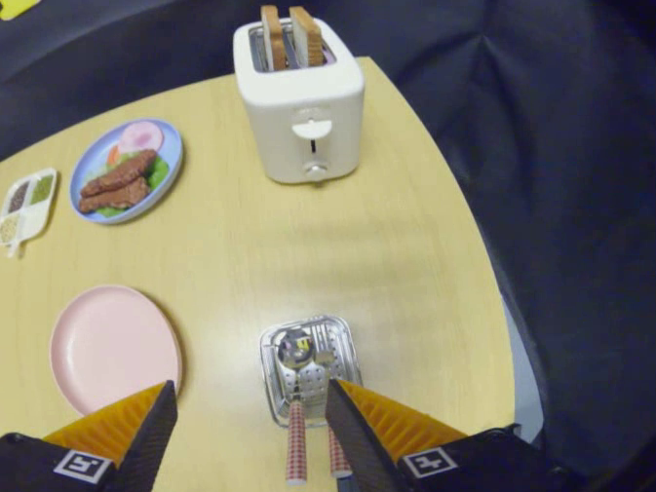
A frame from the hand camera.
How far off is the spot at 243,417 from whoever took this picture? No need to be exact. roughly 0.29 metres
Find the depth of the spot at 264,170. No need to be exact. roughly 0.39 metres
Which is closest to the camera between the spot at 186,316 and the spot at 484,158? the spot at 186,316
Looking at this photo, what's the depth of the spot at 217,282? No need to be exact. roughly 0.36 metres
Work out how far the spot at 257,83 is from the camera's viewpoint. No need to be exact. roughly 0.26 metres
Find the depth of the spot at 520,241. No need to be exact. roughly 0.78 metres
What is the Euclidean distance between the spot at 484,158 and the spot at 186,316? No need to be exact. roughly 0.89 metres
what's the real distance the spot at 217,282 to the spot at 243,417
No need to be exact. roughly 0.19 metres
